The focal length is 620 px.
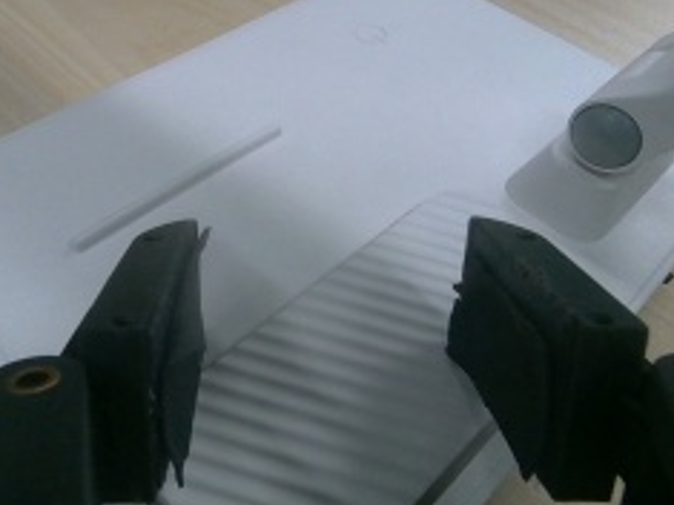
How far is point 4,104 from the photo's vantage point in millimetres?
155

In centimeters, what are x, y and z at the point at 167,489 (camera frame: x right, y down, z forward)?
(-2.3, 3.3, 8.5)

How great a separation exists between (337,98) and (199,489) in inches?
3.97

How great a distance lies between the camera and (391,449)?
0.324ft

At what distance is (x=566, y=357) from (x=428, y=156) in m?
0.083

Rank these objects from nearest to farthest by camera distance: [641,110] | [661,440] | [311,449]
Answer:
1. [661,440]
2. [311,449]
3. [641,110]

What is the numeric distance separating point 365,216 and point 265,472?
0.194 ft

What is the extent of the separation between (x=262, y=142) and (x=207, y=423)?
70 mm

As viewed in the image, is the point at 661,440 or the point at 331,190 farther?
the point at 331,190

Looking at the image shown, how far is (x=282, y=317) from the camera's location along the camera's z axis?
0.110 m

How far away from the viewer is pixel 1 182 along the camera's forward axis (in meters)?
0.126

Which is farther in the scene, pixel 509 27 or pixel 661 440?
pixel 509 27

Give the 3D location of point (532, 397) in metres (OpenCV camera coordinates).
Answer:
(0.023, 0.017, 0.078)

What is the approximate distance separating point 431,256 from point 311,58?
73mm

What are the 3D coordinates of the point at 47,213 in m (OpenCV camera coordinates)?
(-0.060, -0.008, 0.123)

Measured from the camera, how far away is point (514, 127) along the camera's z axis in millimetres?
158

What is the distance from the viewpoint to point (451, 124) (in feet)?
0.511

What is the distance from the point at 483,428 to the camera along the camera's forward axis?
0.103 m

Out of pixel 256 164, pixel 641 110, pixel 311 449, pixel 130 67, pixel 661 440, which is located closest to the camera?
pixel 661 440

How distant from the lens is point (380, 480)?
0.314 ft

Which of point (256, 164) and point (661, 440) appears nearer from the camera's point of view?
point (661, 440)

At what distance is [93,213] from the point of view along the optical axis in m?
0.124

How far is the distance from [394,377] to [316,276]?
0.085 ft
